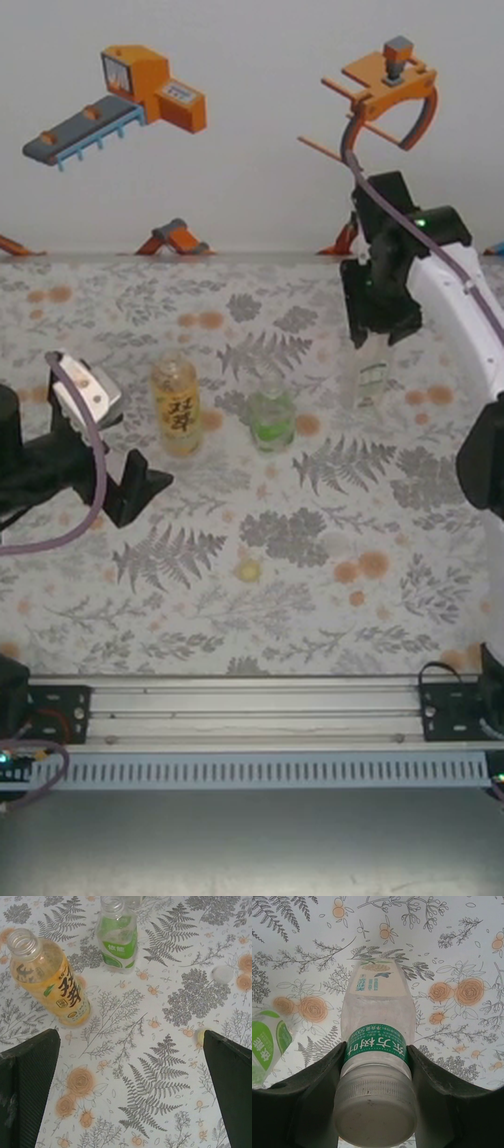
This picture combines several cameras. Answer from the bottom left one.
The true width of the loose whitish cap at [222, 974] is 1.6 in.
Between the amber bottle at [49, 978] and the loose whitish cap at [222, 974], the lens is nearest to the amber bottle.
